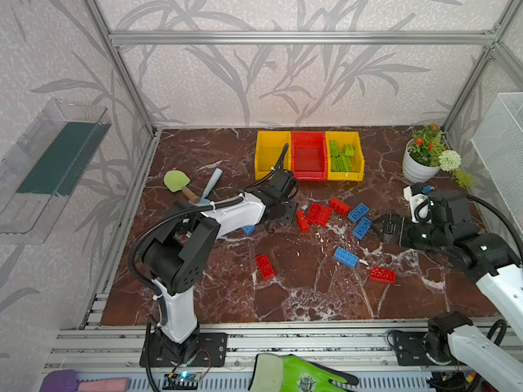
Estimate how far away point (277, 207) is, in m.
0.728
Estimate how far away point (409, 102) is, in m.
1.196
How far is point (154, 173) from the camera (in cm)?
109.6
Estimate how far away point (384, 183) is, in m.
1.068
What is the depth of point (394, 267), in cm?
88.3
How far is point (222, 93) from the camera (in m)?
1.144
